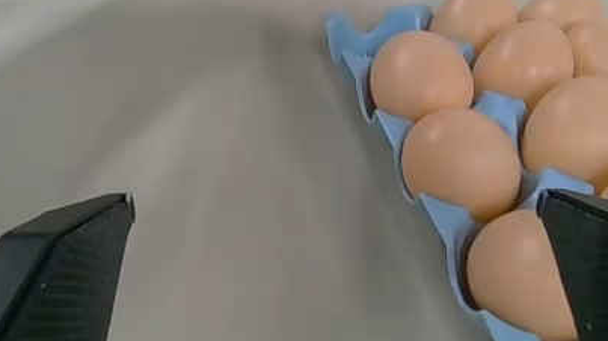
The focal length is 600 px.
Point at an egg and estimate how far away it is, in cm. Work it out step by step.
Pixel: (460, 159)
Edge pixels: (406, 138), (519, 182)
Span in the image = sqrt((519 - 406)**2 + (182 - 138)**2) = 121 px
Actual span ~ 4.2 cm
Distance from the camera = focal length * actual span / span in the image = 600 * 4.2 / 121 = 20.8 cm
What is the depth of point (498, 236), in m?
0.182
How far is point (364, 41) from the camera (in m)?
0.284
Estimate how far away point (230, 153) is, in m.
0.269
